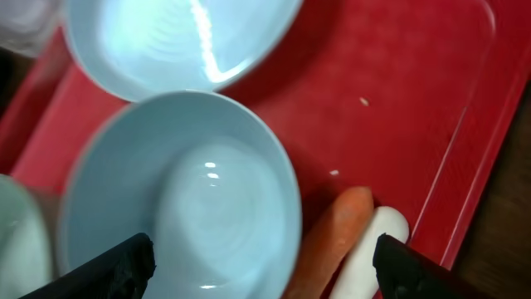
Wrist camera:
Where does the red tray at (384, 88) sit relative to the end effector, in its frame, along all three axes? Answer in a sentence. The arm brings its fingertips to the red tray at (384, 88) by translating the gripper 7.2 cm right, 3.8 cm up and 8.8 cm forward.
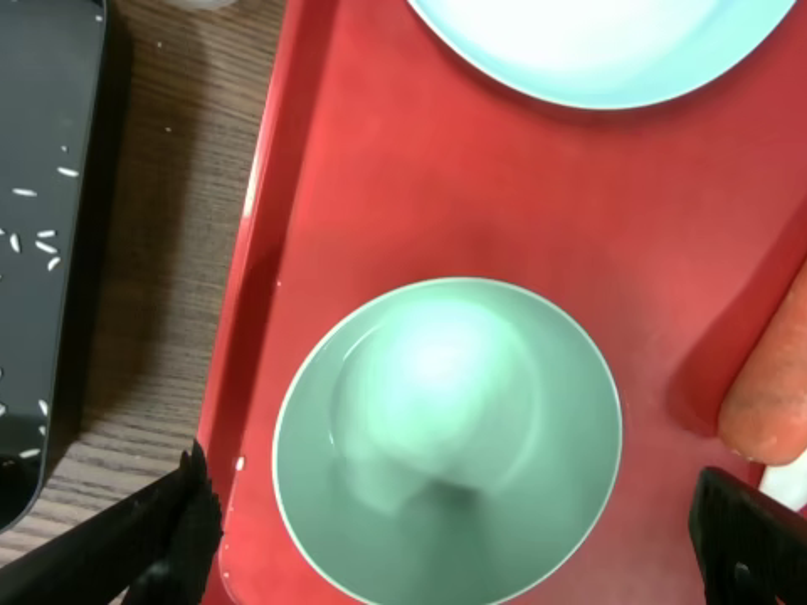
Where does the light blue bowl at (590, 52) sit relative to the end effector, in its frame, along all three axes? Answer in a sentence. The arm brings its fingertips to the light blue bowl at (590, 52) by translating the gripper 5.5 cm right, 6.7 cm up and 16.8 cm forward.
